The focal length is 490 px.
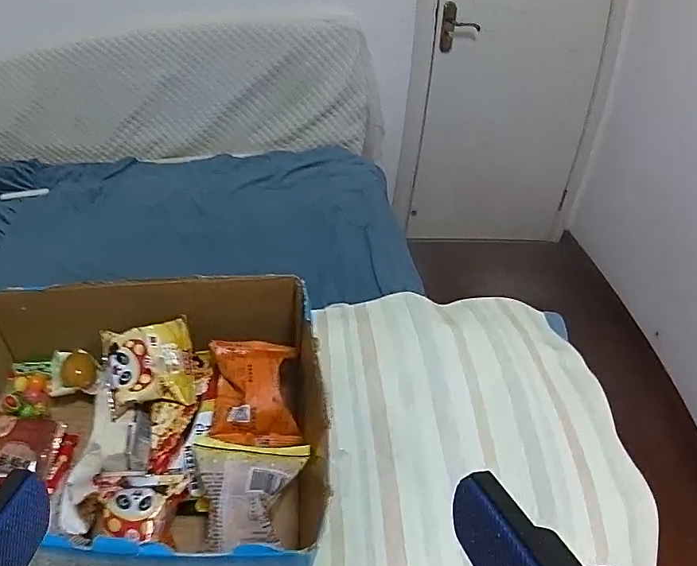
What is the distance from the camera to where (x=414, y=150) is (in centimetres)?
219.4

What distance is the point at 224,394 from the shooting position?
0.439 meters

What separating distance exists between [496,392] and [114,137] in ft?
5.597

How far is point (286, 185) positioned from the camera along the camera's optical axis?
1.762m

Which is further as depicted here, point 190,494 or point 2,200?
point 2,200

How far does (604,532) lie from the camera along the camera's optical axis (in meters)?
0.389

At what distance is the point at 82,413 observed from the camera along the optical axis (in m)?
0.456

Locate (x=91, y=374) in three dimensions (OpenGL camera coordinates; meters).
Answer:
(-0.278, -0.096, -0.477)

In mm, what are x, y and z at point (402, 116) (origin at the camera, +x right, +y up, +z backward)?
(255, 730, -2084)

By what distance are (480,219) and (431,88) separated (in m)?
0.757

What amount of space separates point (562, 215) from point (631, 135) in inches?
25.83

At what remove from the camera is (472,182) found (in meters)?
2.337

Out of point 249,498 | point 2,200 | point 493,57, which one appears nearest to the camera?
point 249,498

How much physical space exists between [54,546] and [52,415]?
0.226 meters

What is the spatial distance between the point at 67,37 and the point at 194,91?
54.1 centimetres

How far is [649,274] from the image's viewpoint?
6.478 ft

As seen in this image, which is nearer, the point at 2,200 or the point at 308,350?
the point at 308,350

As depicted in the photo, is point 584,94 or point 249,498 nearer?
point 249,498

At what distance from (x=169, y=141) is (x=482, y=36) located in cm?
138.1

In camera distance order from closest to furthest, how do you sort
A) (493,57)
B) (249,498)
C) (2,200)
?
(249,498), (2,200), (493,57)

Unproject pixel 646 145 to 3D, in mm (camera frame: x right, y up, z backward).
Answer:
(1371, 641, -1882)

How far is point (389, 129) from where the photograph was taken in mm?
2108

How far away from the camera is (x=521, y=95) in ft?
6.827
